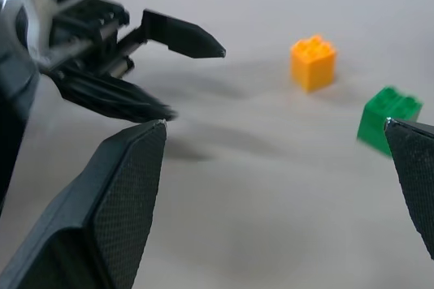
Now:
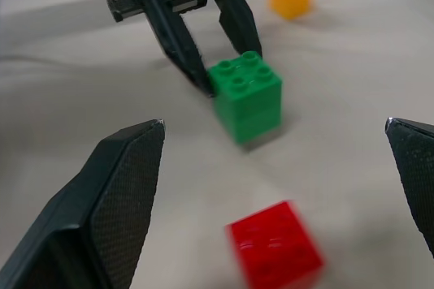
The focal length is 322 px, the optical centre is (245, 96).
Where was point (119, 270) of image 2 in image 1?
on the gripper
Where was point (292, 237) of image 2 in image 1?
out of view
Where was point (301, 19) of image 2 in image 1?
[322, 91]
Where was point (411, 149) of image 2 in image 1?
on the gripper
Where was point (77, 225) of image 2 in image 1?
on the gripper
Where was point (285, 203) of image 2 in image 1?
out of view
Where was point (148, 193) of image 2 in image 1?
on the gripper
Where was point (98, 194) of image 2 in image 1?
on the gripper
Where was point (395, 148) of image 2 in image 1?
on the gripper
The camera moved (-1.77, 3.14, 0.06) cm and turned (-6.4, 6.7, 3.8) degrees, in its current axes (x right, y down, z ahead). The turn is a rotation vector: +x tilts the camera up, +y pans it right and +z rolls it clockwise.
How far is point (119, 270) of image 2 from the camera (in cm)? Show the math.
Match in image 1: it moves with the camera, so can't triangulate
Depth by eye ≈ 6.6 cm
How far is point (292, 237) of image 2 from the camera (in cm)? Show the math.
Match in image 1: out of view, so can't triangulate
Depth by eye ≈ 13.0 cm
